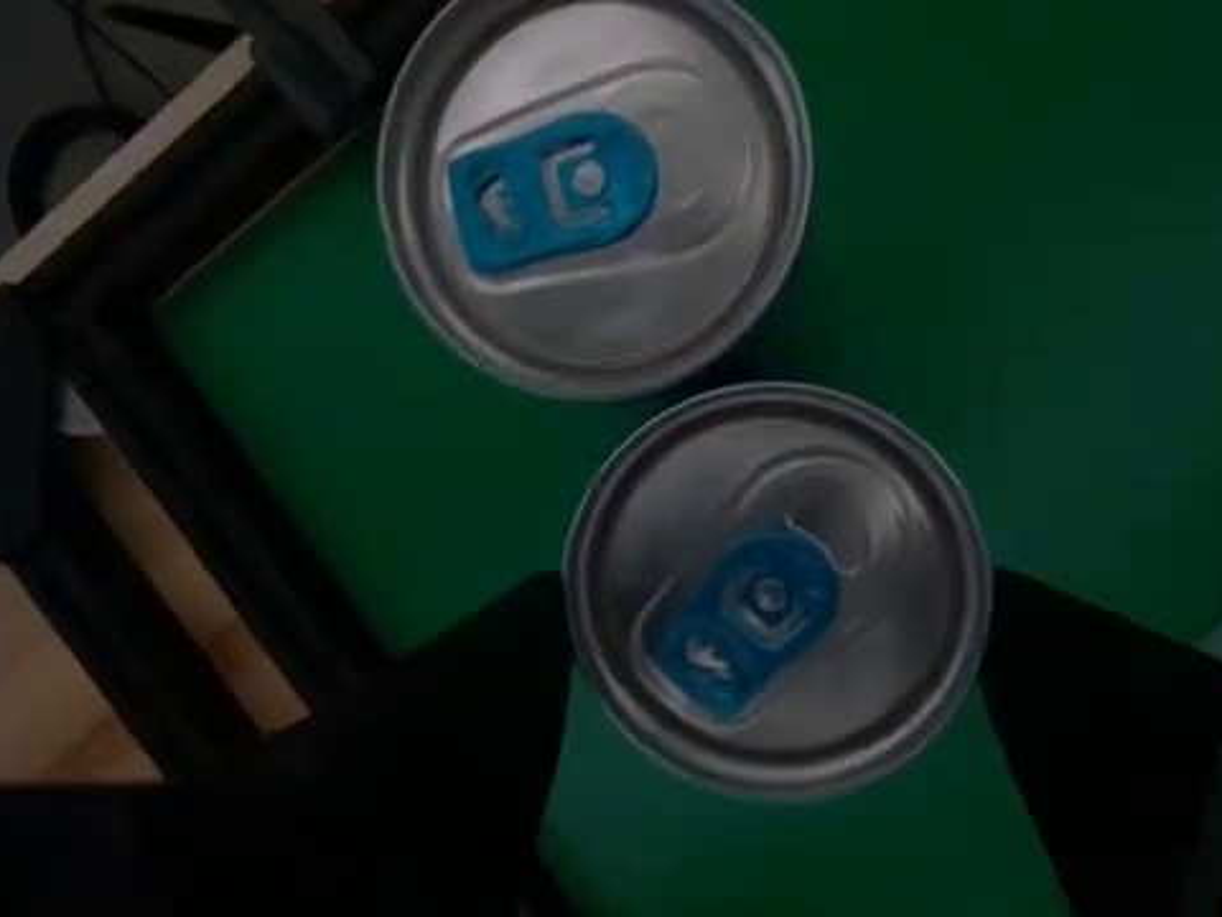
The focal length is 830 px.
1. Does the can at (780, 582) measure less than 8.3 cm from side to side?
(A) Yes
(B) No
A
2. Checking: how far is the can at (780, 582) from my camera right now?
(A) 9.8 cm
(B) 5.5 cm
A
